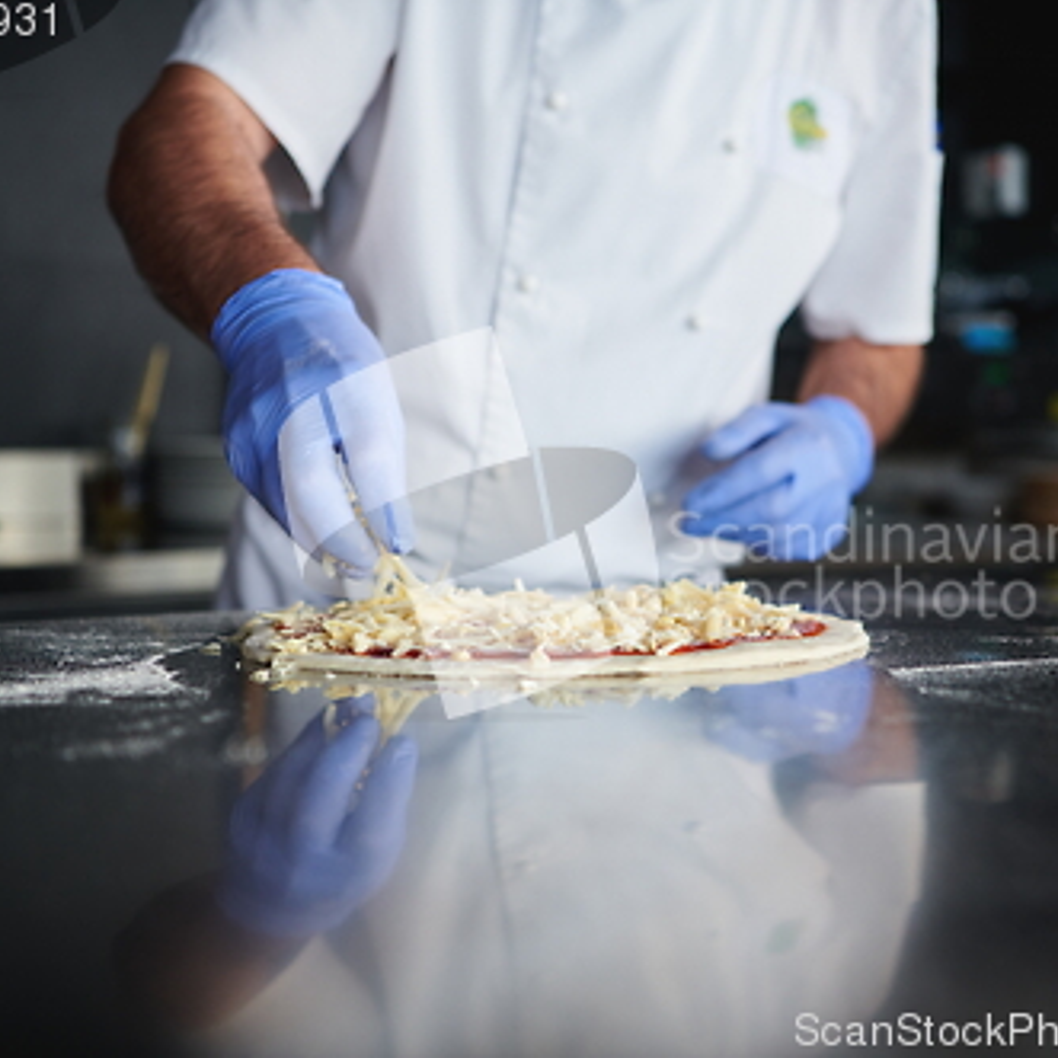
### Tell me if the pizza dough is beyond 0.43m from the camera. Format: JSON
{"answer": true}

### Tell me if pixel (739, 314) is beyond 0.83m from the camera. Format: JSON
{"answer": true}

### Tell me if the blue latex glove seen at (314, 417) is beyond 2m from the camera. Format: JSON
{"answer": false}

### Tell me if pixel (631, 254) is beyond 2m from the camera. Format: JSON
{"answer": false}

